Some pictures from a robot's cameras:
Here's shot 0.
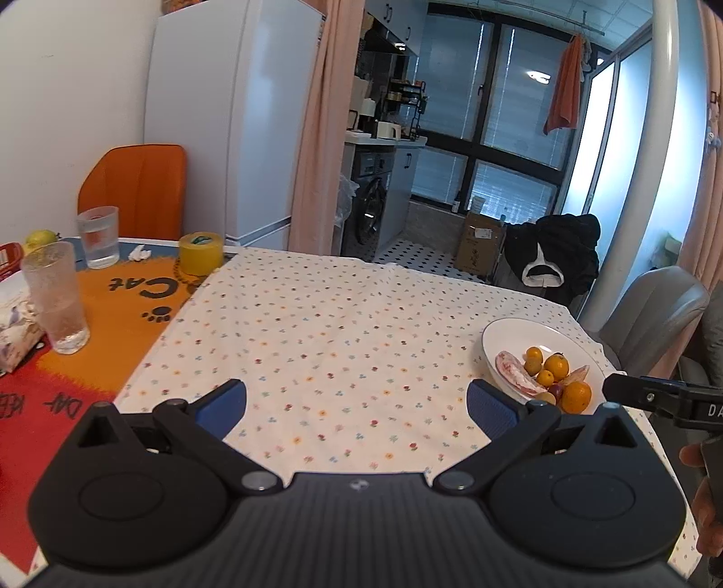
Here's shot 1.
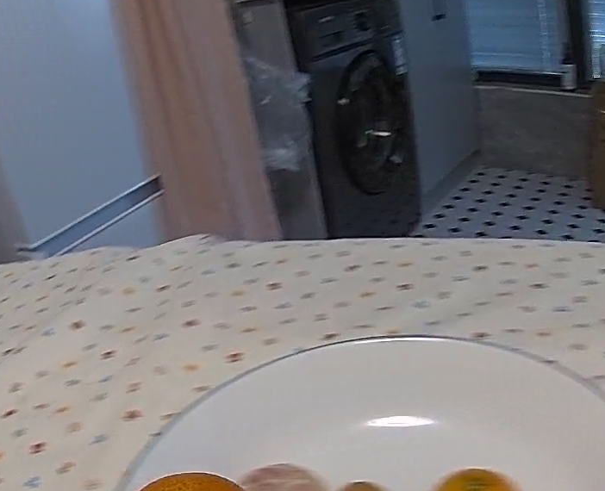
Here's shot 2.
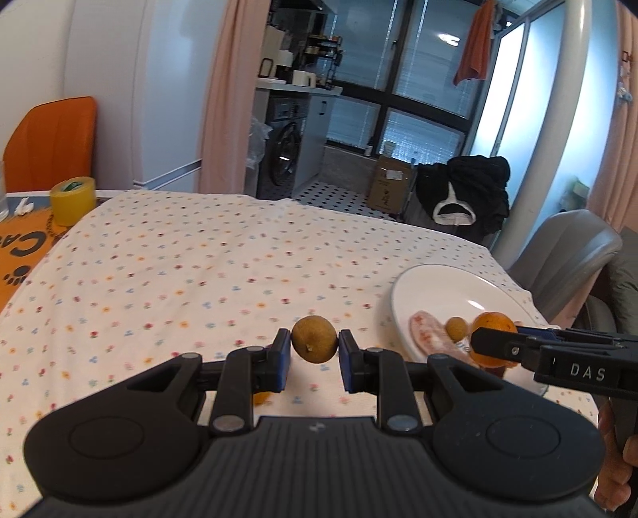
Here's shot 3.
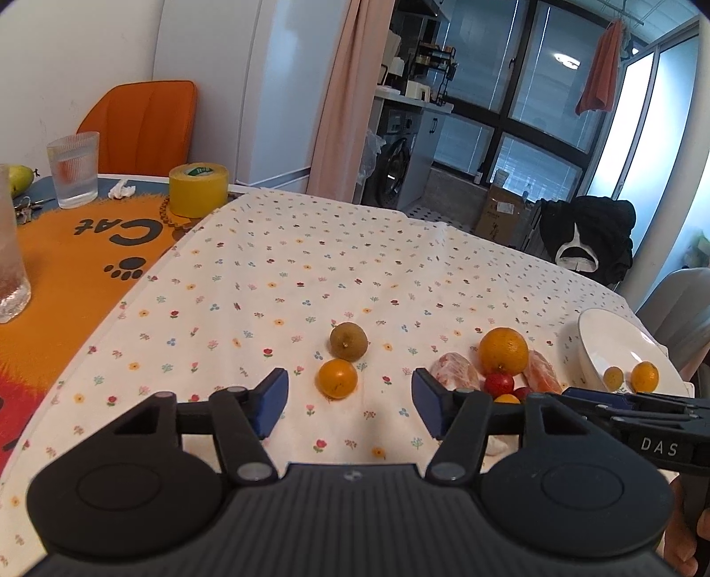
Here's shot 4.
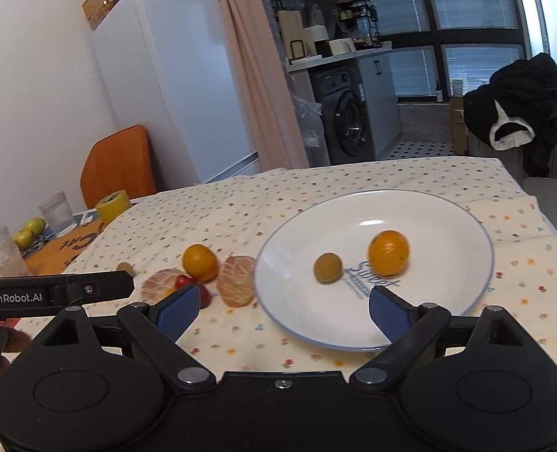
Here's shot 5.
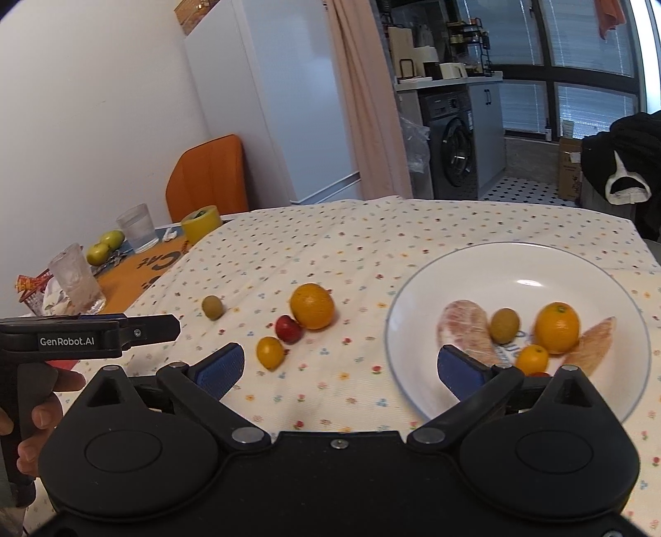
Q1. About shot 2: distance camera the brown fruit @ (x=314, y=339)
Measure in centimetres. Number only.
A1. 14.8

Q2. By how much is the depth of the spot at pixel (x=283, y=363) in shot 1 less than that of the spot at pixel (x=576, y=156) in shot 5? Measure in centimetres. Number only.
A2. 131.1

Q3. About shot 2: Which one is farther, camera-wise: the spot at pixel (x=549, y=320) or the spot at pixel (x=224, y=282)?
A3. spot at pixel (x=549, y=320)

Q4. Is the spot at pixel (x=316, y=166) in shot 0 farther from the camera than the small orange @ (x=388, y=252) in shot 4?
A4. Yes.

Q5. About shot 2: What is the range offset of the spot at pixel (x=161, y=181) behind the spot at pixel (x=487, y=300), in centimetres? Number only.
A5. 55.9

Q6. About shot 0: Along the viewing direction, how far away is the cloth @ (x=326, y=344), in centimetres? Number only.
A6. 42.1

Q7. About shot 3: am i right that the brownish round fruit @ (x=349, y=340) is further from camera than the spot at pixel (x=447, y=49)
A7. No.

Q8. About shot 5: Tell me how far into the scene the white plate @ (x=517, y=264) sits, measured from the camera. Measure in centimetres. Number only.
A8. 25.2

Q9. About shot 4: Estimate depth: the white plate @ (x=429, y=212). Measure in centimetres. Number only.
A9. 28.1

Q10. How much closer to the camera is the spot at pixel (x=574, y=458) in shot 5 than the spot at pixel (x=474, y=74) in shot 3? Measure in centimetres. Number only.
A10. 211.8

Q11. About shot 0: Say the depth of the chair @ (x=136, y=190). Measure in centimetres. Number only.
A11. 92.0

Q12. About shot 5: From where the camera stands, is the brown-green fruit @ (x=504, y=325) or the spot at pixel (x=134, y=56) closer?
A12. brown-green fruit @ (x=504, y=325)

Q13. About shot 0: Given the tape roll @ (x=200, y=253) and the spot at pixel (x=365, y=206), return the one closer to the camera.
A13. tape roll @ (x=200, y=253)

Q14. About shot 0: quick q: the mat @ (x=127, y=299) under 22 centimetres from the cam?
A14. No.

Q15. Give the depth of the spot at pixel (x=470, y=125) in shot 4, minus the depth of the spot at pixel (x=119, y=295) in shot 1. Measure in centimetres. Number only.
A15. 44.4

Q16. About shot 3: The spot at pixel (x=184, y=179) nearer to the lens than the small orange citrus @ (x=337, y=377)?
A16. No.

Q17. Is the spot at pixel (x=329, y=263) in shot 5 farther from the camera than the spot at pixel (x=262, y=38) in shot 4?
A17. No.

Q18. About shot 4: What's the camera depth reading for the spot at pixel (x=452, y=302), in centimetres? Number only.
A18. 19.6

